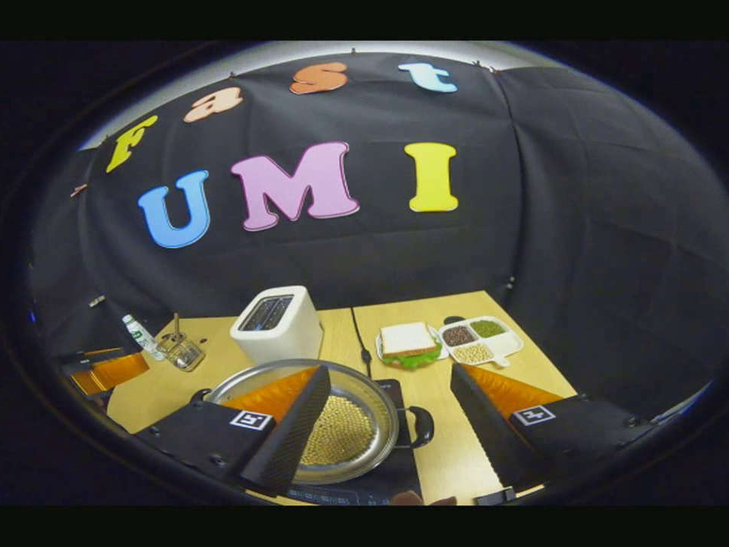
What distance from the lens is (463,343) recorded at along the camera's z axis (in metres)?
0.409

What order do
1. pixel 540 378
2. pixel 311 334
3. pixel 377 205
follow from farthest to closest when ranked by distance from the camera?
1. pixel 377 205
2. pixel 311 334
3. pixel 540 378

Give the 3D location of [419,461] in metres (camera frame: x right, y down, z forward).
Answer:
(0.062, 0.271, 0.184)

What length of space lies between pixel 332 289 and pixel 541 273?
749mm

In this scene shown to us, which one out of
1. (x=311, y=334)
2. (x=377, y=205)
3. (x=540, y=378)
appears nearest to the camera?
(x=540, y=378)

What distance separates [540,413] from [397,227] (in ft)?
2.127

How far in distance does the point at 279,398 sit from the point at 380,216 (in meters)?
0.613

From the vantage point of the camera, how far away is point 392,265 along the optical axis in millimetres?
717

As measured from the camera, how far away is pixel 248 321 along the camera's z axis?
15.08 inches

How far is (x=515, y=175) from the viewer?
0.581 m

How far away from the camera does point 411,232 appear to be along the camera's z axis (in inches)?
26.40

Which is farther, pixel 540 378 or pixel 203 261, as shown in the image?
pixel 203 261

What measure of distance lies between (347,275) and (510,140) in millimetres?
796

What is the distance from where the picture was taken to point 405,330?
16.30 inches

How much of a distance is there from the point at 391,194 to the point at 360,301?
0.402 meters

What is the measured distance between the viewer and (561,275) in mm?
558

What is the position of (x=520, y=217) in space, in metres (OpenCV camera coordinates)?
(0.545, -0.243, 0.652)

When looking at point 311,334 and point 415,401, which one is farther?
point 311,334

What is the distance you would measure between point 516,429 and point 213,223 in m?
0.824

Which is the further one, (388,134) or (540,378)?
(388,134)

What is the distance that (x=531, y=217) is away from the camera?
24.58 inches

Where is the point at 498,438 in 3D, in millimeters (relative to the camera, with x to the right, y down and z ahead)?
(51, 72, 52)

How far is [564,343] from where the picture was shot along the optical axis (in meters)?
0.545
